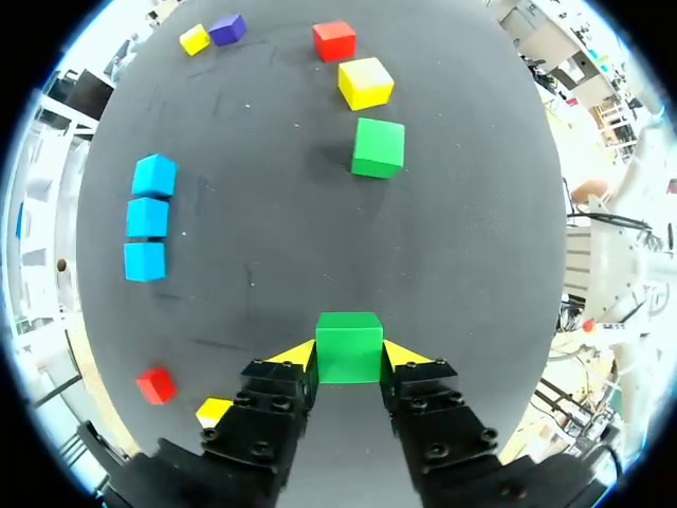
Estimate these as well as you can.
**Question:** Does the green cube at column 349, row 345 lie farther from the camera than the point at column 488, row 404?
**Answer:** No

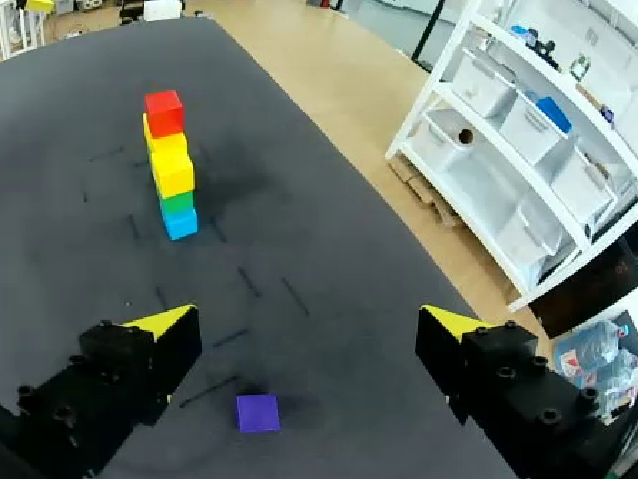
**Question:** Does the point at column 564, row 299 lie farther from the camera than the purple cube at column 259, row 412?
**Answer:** Yes

